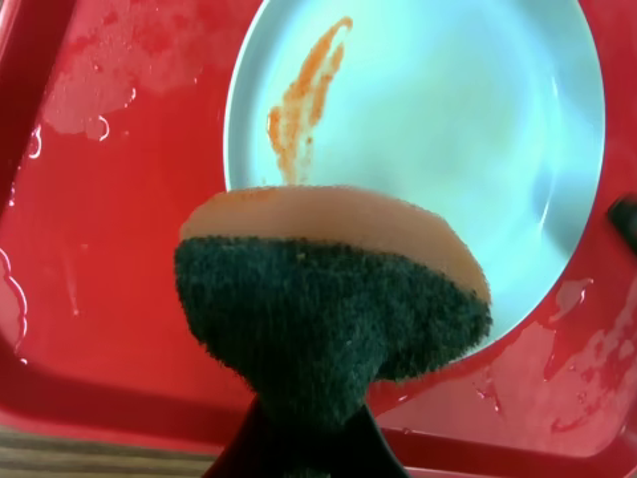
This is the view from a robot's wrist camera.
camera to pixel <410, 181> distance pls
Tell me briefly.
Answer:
I'd estimate 19.7cm.
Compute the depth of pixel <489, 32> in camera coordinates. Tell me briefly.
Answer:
I'd say 19.8cm.
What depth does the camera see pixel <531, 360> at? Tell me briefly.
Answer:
Roughly 25.1cm.
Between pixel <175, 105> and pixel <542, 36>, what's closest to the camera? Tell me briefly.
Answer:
Pixel <175, 105> sits closer.
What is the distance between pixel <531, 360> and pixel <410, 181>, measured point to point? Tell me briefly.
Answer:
Around 13.8cm.
